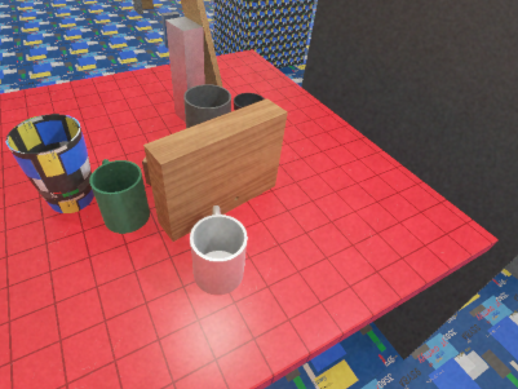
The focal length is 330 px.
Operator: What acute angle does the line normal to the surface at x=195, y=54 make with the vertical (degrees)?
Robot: 90
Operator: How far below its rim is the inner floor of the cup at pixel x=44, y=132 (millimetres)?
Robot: 119
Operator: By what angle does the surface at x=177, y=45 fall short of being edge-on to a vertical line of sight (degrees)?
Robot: 0
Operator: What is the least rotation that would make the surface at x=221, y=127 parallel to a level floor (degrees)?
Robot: 0
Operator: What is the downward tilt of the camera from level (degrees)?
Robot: 46
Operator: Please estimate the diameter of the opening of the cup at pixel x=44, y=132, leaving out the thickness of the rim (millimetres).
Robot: 84
